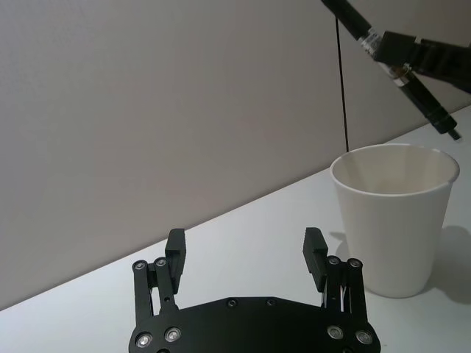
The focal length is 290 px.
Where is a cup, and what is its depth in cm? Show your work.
Location: (394, 213)
Endpoints: (339, 202), (440, 231)
Size in the image = sqrt((440 - 339)^2 + (231 - 202)^2) = 105 px
True size ≈ 7.5 cm
Distance from the camera = focal length * true size / size in the image = 290 * 7.5 / 105 = 20.7 cm
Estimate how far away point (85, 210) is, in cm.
35.9
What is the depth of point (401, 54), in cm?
15.0
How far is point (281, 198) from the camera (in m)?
0.437
